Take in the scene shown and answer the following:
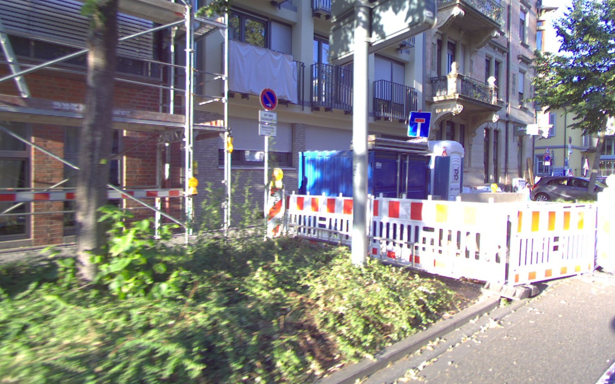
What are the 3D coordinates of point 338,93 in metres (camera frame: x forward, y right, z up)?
(13.01, 1.07, 3.22)

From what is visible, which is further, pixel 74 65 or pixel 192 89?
pixel 192 89

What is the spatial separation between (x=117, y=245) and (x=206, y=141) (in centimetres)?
324

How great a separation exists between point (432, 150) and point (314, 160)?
3.38 m

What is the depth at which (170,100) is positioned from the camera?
8.96 meters

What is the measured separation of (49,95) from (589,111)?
16472mm

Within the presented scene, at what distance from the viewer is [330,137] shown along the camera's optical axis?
1272 cm

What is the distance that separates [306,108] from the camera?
1135 cm

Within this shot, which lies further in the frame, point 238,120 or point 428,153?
point 238,120

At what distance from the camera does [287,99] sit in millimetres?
10574

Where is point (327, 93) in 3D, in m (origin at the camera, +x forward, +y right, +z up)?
(13.00, 0.68, 3.22)

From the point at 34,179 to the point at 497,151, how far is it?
71.0 feet

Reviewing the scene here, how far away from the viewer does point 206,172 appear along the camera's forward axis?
381 inches

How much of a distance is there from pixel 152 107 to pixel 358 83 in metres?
5.87

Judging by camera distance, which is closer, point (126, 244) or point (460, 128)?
point (126, 244)

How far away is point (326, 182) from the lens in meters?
7.60

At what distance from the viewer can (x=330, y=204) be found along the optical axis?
23.0 feet

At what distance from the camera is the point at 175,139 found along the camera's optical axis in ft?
25.0

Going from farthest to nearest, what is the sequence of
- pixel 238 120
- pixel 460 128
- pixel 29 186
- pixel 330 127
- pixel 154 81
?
pixel 460 128 > pixel 330 127 > pixel 238 120 > pixel 154 81 > pixel 29 186

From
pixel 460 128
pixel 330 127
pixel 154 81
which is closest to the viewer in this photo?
pixel 154 81

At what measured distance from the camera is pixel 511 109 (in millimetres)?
21850

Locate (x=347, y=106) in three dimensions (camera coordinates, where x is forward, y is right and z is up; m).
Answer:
(11.95, 1.25, 2.57)

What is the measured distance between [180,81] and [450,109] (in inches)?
449
